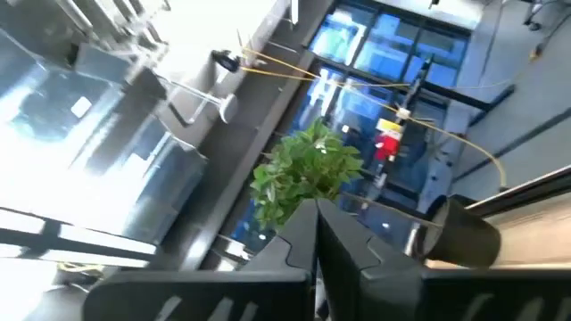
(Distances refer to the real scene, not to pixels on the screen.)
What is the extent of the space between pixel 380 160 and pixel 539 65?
5.391 feet

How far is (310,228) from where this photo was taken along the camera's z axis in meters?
0.079

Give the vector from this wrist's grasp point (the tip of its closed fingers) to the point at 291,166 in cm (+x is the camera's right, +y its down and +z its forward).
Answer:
(-1.0, -0.9, 38.9)

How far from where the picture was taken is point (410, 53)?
454.3cm

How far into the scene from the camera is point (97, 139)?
2.456 meters

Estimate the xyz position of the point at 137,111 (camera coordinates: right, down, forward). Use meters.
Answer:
(-1.465, -0.479, 2.756)

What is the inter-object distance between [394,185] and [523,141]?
4.752ft

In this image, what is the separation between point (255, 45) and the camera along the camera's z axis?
4.289 metres

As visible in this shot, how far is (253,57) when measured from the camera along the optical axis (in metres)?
4.317

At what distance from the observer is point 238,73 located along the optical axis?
163.11 inches

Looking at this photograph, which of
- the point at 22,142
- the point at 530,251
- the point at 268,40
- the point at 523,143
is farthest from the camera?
the point at 268,40

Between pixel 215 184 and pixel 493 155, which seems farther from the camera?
pixel 215 184

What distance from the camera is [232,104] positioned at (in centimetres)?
284.1

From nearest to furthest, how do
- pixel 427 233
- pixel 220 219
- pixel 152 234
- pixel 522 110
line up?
pixel 427 233
pixel 522 110
pixel 152 234
pixel 220 219

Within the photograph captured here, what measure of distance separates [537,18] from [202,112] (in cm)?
385.7

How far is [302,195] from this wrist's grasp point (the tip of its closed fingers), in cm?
39.6

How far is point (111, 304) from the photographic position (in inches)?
1.43

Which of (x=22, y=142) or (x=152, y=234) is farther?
(x=152, y=234)

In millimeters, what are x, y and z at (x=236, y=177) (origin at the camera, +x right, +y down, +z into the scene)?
(-695, 217, 3740)

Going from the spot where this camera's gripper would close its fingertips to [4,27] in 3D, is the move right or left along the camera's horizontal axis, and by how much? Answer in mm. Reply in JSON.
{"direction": "left", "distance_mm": 1870}

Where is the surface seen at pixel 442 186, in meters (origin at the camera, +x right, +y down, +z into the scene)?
(1.867, 0.317, 3.542)

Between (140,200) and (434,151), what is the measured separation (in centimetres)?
349.5

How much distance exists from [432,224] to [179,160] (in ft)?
10.662

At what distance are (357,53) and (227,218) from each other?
10.315 feet

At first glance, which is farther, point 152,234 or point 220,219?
point 220,219

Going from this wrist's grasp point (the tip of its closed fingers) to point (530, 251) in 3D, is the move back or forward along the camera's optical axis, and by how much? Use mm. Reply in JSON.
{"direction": "forward", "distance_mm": 293}

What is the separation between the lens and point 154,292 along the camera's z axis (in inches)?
1.41
